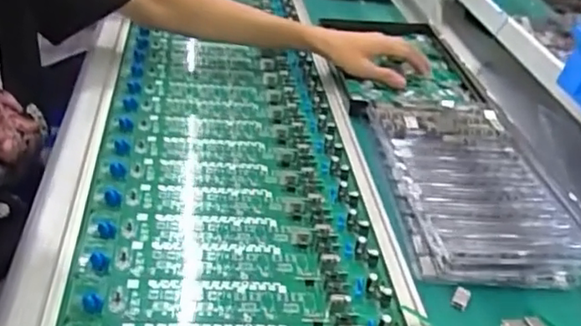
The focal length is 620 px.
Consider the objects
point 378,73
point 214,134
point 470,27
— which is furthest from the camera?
point 470,27

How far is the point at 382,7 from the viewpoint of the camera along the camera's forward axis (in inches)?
46.32

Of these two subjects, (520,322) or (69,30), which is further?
(69,30)

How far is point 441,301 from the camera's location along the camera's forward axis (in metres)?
0.550

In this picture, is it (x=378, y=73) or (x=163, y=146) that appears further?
(x=378, y=73)

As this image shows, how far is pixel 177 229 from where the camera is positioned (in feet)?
1.952

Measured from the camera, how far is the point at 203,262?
0.564 meters

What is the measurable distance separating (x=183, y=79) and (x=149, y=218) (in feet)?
1.031

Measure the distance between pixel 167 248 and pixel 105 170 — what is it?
138 millimetres

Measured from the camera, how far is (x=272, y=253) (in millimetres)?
585

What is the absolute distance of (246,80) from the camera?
882 mm

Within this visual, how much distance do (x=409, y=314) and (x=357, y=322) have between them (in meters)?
0.052

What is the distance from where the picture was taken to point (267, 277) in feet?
1.828

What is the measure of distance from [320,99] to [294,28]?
0.382 feet

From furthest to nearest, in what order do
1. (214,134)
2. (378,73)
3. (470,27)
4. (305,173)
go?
(470,27) > (378,73) > (214,134) > (305,173)

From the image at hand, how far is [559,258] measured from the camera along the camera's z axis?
0.577 m

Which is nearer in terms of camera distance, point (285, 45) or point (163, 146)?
point (163, 146)

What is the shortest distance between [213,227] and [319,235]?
0.106 metres

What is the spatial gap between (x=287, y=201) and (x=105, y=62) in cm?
37.7

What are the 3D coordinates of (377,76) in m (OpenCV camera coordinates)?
(0.122, -0.121, 0.864)

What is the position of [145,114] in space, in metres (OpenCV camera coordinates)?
(-0.182, -0.060, 0.764)

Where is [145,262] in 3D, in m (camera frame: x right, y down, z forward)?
(-0.131, 0.090, 0.551)

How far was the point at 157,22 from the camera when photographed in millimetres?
890
